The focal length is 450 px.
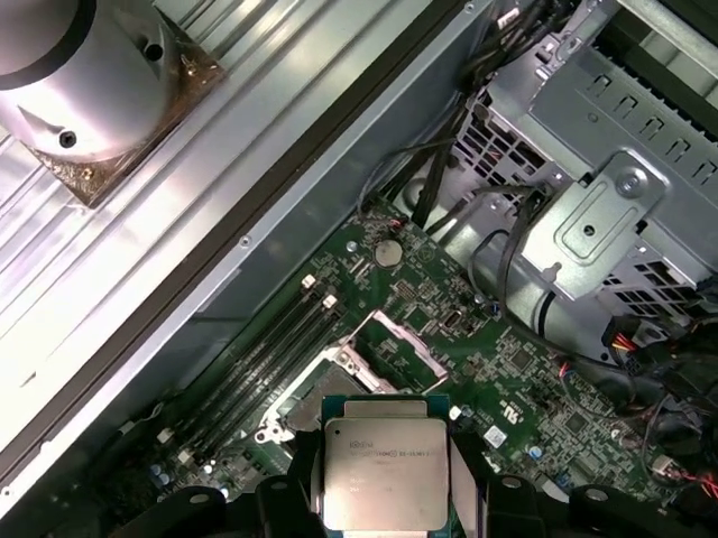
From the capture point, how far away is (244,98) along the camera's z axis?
36.7 centimetres

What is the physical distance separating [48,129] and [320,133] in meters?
0.259

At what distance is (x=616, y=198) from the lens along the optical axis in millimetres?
245

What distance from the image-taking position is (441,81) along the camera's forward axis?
26.3cm

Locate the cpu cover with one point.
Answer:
[401,340]

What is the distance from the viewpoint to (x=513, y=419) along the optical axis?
315mm

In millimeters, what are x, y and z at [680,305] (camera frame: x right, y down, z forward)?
(197, 19, 270)

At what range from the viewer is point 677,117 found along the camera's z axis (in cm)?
24.7

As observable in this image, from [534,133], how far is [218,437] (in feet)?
0.949

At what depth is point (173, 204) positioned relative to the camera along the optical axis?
0.363 meters

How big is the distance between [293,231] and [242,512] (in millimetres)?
170

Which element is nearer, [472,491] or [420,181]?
[472,491]

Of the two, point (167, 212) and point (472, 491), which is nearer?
point (472, 491)

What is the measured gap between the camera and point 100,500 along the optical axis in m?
0.311

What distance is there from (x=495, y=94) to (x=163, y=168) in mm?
266

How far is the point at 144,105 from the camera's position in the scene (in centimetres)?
33.4

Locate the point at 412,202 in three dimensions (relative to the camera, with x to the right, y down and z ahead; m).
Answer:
(0.041, -0.057, 0.347)

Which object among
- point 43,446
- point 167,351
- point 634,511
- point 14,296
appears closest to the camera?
point 634,511
